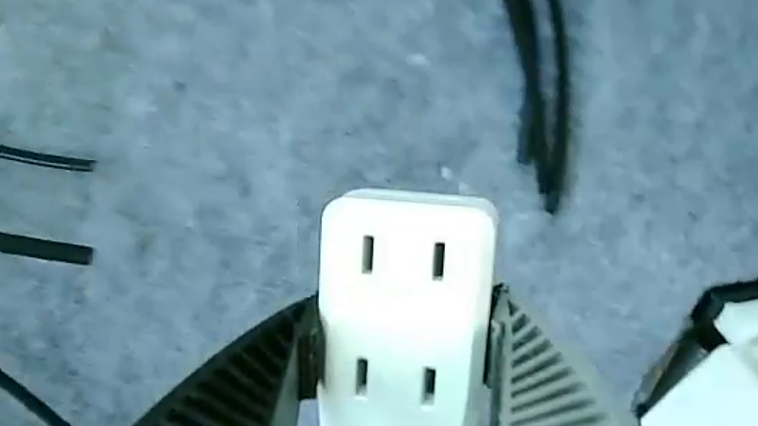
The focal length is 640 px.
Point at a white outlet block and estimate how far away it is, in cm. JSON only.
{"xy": [406, 242], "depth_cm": 11.7}
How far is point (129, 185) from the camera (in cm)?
21.2
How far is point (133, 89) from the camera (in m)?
0.20
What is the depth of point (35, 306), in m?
0.23
